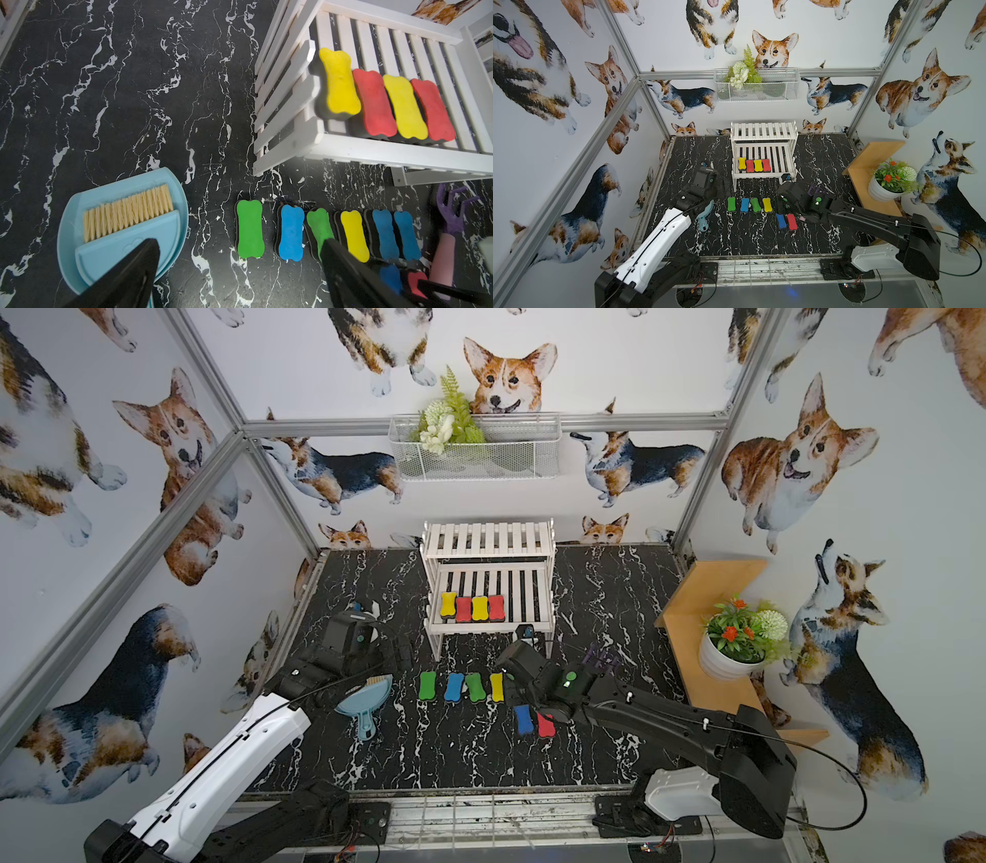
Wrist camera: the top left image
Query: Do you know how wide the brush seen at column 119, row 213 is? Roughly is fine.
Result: Around 37 millimeters, I'd say.
